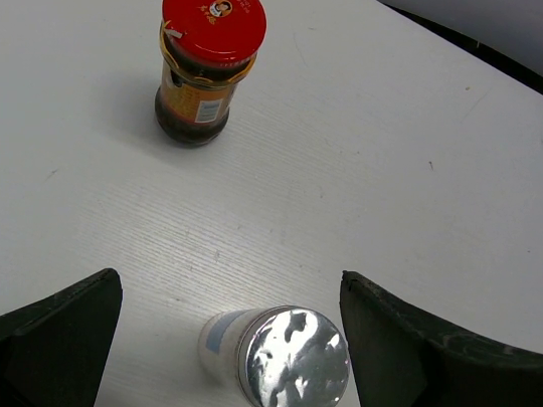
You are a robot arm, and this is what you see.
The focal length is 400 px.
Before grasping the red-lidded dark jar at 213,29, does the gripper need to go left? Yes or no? yes
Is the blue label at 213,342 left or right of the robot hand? left
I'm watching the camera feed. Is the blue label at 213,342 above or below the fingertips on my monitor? below
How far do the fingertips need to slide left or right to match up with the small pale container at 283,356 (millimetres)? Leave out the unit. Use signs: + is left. -25
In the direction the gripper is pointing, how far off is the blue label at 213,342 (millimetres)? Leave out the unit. 31
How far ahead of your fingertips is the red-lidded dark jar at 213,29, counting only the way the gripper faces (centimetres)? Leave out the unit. 16.7
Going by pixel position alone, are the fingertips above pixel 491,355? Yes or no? yes
